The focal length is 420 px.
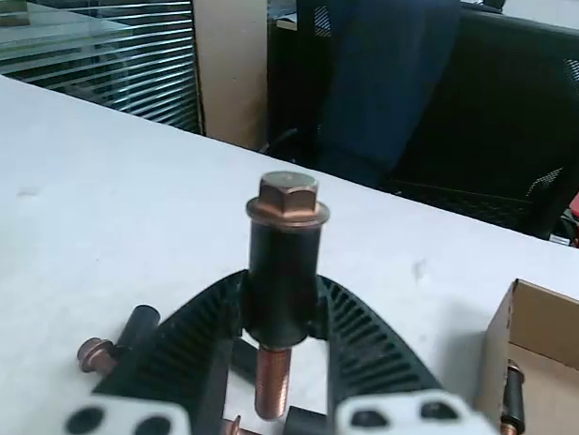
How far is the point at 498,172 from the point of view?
60.1cm

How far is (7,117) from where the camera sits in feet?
1.618

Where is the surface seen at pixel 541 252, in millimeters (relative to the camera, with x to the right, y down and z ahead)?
(236, 33, 394)

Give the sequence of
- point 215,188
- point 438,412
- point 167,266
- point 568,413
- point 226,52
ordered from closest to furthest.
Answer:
point 438,412, point 568,413, point 167,266, point 215,188, point 226,52

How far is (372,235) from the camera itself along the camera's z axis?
38.0 cm

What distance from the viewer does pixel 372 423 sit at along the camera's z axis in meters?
0.072

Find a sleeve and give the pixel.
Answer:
[141,327]

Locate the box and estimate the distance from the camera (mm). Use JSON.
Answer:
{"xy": [540, 349], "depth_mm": 276}

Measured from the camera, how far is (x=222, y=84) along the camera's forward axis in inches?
48.22

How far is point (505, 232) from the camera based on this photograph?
417 millimetres

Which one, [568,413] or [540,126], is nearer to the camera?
[568,413]

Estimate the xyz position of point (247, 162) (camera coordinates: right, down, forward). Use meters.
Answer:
(-0.047, -0.062, 0.477)

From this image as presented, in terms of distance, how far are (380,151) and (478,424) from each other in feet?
1.413

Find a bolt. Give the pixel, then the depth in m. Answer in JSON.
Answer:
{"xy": [92, 352], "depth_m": 0.226}

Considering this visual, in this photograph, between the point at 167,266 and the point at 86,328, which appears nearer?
the point at 86,328

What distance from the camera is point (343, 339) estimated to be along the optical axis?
0.097 metres

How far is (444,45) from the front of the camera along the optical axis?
43.2cm

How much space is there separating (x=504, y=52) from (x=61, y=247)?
0.488 m

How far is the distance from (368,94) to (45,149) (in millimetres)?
346

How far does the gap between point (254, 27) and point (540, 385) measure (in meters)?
1.262
